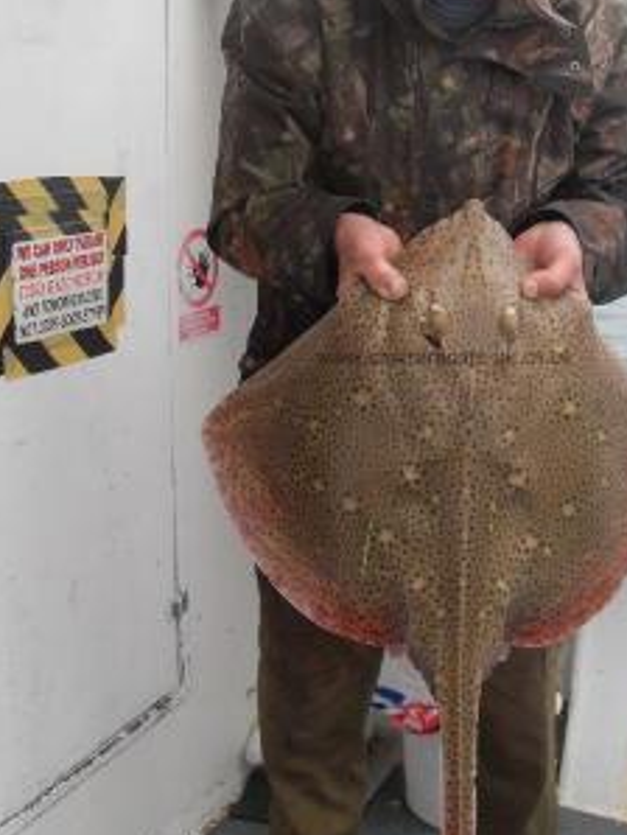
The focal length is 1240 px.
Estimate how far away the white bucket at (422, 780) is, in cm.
379.3
